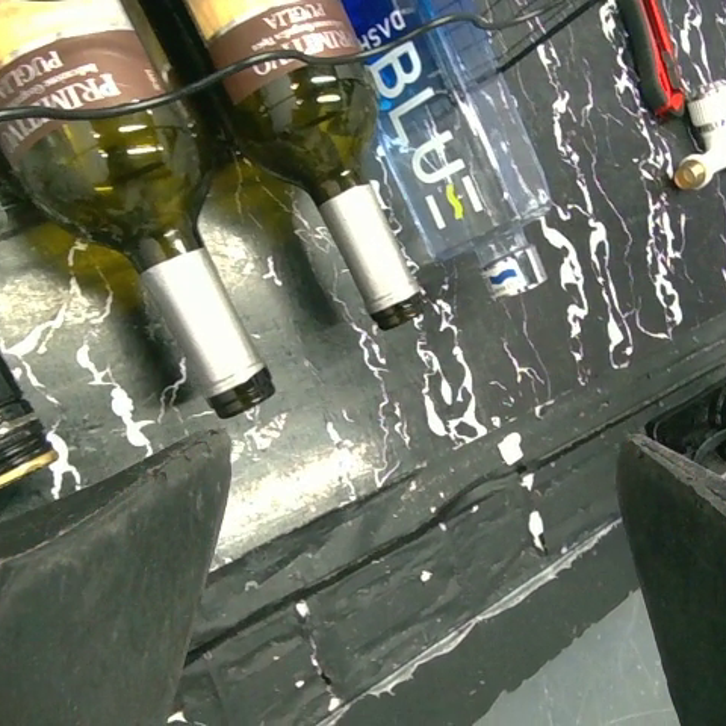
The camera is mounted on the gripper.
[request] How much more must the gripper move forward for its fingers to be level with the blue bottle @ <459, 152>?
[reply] That'd be 21.8 cm.
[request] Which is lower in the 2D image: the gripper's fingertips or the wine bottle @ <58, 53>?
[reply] In the 2D image, the gripper's fingertips appear lower than the wine bottle @ <58, 53>.
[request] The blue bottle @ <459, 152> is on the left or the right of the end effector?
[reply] Right, that's it.
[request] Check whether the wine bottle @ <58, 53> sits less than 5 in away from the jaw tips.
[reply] Nope.
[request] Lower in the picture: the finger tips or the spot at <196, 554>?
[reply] In the picture, the spot at <196, 554> appears lower than the finger tips.
